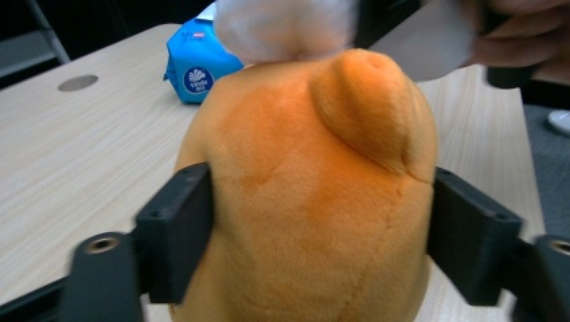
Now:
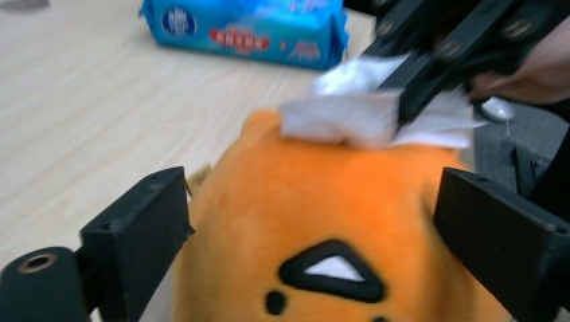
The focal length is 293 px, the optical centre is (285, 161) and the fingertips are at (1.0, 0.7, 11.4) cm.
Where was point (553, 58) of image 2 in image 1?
out of view
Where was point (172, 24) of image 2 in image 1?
[193, 82]
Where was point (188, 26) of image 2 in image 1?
[207, 82]
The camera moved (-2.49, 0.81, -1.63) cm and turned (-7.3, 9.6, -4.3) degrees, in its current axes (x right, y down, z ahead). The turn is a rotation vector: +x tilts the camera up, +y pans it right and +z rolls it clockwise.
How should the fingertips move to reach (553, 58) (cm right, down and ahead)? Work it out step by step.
Match in image 1: out of view, so can't triangulate
Depth ≈ 13.2 cm
Right of the camera = (x - centre x) × depth / focal length = (553 - 285) × 13.2 / 293 = 12.1 cm
Down from the camera = (y - centre y) × depth / focal length = (58 - 161) × 13.2 / 293 = -4.6 cm
From the fingertips = (right, down, depth) - fingertips = (12.1, -4.6, 13.2) - (1.0, 0.7, 11.4) = (11.1, -5.3, 1.8) cm
Would the fingertips close on that exact spot? no
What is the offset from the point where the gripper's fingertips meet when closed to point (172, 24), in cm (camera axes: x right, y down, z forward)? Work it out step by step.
Match in image 1: (193, 82)
Lens distortion: small
Without the rotation = (193, 82) rotated by (7.3, -9.6, 4.3) degrees = (138, 23)
Parallax in x = 138 - 172 = -34 px
Pixels from centre = 138 - 285 = -147 px
Depth = (focal length × move right - pixels from centre × move ahead) / parallax = (293 × (-2.49) - (-147) × (-1.63)) / (-34) = (-729.57 - 239.61) / (-34) = -969.18 / (-34) = 28.5 cm
Right of the camera = (x - centre x) × depth / focal length = (172 - 285) × 28.5 / 293 = -11.0 cm
Down from the camera = (y - centre y) × depth / focal length = (24 - 161) × 28.5 / 293 = -13.3 cm
From the fingertips = (right, down, depth) - fingertips = (-11.0, -13.3, 28.5) - (1.0, 0.7, 11.4) = (-12.0, -14.0, 17.1) cm
Would the fingertips close on that exact spot? no
